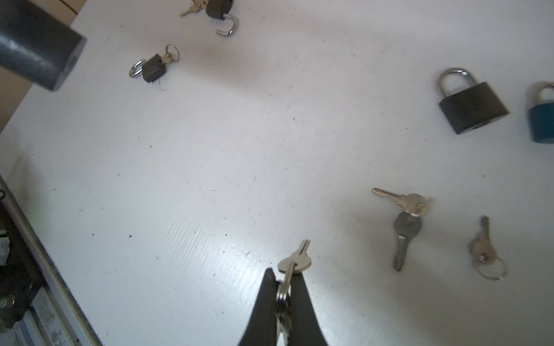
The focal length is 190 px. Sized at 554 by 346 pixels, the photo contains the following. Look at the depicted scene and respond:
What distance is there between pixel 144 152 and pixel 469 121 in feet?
1.11

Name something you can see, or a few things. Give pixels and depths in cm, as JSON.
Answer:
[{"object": "ringed key", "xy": [484, 251], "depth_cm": 13.3}, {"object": "shut dark padlock", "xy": [472, 107], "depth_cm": 14.6}]

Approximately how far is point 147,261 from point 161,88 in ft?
0.69

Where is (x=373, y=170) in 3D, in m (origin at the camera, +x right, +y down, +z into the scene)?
(0.077, 0.002, 0.167)

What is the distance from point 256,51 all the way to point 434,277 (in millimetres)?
268

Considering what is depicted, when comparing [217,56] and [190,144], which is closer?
[190,144]

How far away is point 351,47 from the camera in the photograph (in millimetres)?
200

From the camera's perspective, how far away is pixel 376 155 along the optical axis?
16.9 centimetres

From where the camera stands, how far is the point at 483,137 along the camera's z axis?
14.9cm

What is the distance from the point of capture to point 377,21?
198mm

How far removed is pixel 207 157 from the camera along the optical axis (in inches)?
8.70

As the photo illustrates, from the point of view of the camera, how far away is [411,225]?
0.486ft

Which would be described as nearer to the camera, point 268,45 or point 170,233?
point 170,233

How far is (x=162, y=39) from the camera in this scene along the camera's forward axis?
11.68 inches

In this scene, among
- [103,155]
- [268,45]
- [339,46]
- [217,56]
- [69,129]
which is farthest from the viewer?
[69,129]

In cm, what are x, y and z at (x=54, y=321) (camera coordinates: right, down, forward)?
(-26.8, 16.7, 22.7)

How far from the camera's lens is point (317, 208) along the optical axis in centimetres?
17.3

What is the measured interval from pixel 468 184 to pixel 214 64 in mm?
287
